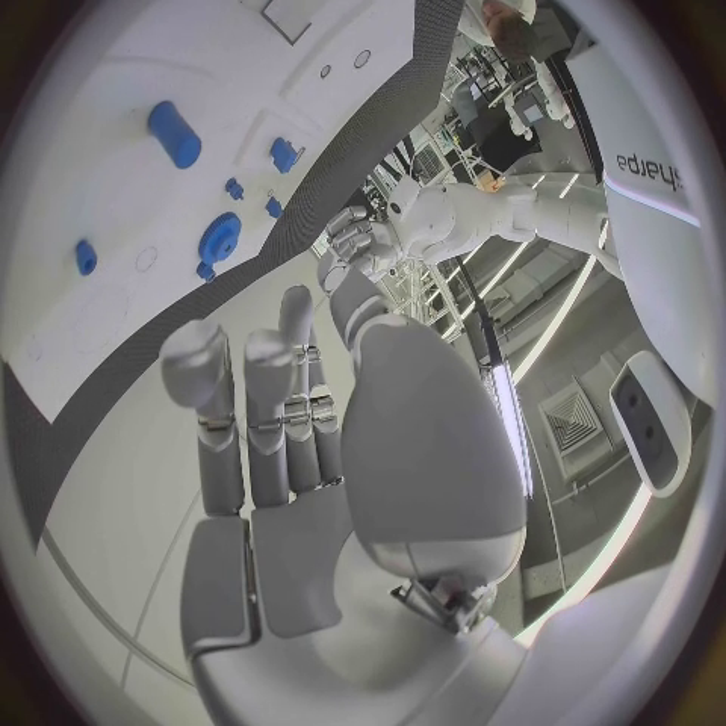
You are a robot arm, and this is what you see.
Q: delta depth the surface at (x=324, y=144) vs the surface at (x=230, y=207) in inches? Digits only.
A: 1.9
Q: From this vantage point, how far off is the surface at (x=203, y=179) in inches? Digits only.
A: 4.9
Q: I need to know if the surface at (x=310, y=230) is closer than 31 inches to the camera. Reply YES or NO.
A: YES.
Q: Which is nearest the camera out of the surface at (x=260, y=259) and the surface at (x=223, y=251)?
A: surface at (x=223, y=251)
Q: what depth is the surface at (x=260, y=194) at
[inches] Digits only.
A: 9.0
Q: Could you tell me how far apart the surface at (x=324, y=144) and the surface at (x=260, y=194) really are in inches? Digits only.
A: 4.6
